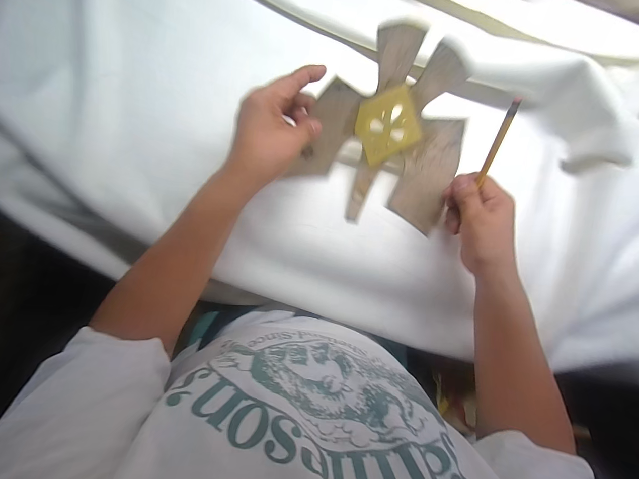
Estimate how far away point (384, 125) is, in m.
0.327
